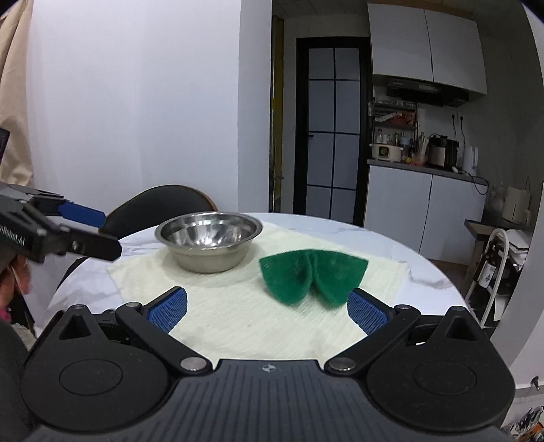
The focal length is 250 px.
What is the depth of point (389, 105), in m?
1.847
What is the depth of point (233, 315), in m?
0.258
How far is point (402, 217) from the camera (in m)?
1.729
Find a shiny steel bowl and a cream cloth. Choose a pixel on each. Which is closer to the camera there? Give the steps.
Shiny steel bowl: at (216, 235), depth: about 41.7 cm
Cream cloth: at (233, 320), depth: about 25.1 cm
Compare the depths: 25.1 < 41.7
Closer: cream cloth
